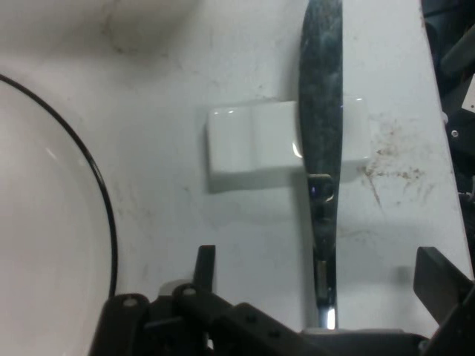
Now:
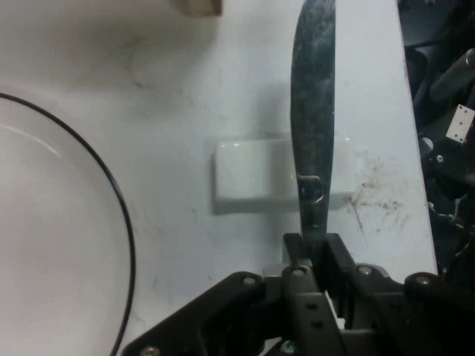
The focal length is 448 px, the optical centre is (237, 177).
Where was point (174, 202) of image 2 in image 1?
[163, 180]
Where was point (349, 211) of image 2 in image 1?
[364, 183]
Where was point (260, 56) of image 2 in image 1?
[256, 11]
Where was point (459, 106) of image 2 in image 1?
[474, 76]
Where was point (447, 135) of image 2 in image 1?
[463, 106]
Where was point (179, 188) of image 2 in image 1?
[170, 165]
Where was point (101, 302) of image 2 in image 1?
[85, 297]
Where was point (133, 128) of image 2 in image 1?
[115, 99]
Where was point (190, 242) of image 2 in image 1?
[184, 225]
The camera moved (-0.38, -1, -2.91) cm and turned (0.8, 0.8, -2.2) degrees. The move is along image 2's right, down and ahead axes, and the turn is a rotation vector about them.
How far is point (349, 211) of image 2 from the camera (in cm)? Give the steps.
Match in image 1: (364, 183)
Lens distortion: small
With the camera's turn undone = (364, 183) rotated by (-0.8, -0.8, 2.2) degrees = (357, 194)
Parallax in y = 194 - 211 = -17 px
Pixels from centre = 194 - 177 = 17 px
Depth = (focal length · move down - pixels from centre · move ahead) / parallax = (448 · (-1) - 17 · (-2.91)) / (-17) = (-448 - (-49.47)) / (-17) = -398.53 / (-17) = 23.4 cm
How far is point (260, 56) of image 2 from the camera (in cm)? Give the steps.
Match in image 1: (256, 11)
Lens distortion: small
With the camera's turn undone = (256, 11) rotated by (-0.8, -0.8, 2.2) degrees = (256, 19)
Parallax in y = 19 - 56 = -37 px
Pixels from centre = 19 - 177 = -158 px
Depth = (focal length · move down - pixels from centre · move ahead) / parallax = (448 · (-1) - (-158) · (-2.91)) / (-37) = (-448 - 459.78) / (-37) = -907.78 / (-37) = 24.5 cm
